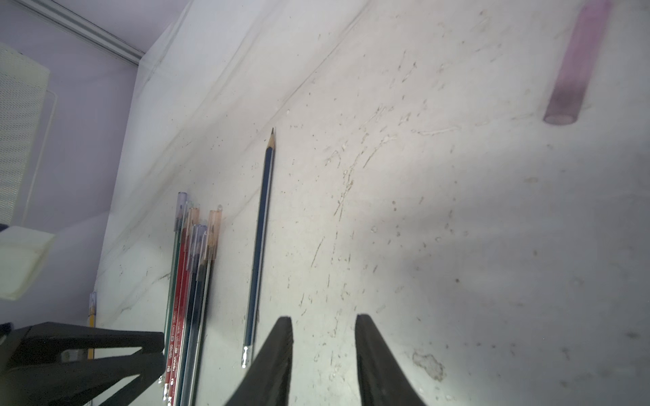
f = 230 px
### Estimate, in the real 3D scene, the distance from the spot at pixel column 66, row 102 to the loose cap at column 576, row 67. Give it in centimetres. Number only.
81.4

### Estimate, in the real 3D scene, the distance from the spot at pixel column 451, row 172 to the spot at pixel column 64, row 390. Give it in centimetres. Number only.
25.0

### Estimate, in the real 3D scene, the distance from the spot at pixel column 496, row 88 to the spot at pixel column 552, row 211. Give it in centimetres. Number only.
5.9

